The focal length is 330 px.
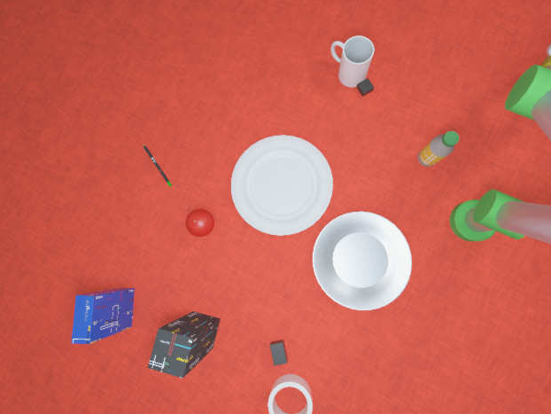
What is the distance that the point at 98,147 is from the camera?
897mm

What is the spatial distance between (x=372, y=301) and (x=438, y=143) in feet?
1.242

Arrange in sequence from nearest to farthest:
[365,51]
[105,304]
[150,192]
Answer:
[105,304]
[365,51]
[150,192]

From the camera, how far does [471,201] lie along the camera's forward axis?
2.473ft

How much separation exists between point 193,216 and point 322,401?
515mm

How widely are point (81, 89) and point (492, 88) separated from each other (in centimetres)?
109.2

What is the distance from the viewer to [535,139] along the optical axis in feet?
2.609

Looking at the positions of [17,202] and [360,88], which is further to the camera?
[17,202]

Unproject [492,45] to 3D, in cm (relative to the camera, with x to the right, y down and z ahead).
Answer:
(55.5, -41.1, 84.0)

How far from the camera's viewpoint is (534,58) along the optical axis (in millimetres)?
825

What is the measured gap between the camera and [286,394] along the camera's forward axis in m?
0.762

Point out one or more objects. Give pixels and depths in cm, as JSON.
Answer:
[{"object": "block", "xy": [278, 352], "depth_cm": 74.8}, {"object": "plate", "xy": [362, 261], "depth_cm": 78.6}]

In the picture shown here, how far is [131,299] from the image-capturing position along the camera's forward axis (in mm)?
815

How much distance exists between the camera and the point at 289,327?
78.3 centimetres

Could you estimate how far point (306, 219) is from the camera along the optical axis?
2.641 ft

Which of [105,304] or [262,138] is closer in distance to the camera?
[105,304]

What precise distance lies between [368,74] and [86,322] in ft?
2.848

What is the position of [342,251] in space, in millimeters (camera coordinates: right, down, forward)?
(161, 106, 794)
